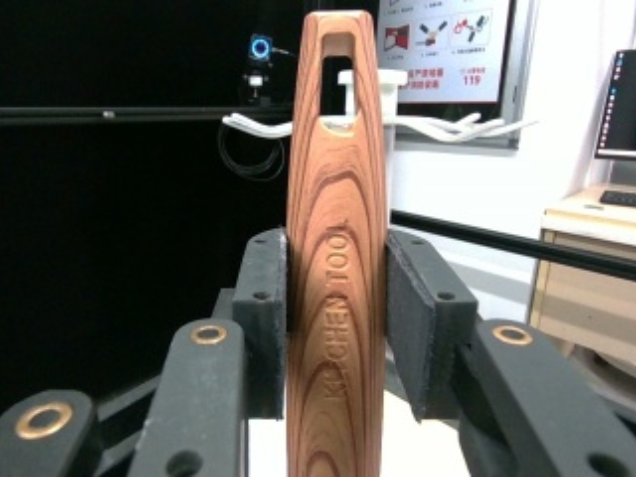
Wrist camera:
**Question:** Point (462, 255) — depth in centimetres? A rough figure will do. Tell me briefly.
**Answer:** Somewhere near 159 centimeters.

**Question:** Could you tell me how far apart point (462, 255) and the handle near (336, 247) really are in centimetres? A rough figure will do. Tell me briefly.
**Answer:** My estimate is 158 centimeters.

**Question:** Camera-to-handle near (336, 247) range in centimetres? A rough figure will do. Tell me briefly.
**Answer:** It's 10 centimeters away.

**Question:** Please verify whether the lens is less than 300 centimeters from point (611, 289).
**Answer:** yep

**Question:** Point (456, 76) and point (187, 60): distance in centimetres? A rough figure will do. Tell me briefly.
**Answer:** I get 87 centimeters.

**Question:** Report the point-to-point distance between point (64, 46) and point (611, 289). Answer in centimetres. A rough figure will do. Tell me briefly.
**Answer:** About 167 centimeters.

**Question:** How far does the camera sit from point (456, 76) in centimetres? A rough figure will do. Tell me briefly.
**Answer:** That's 145 centimeters.

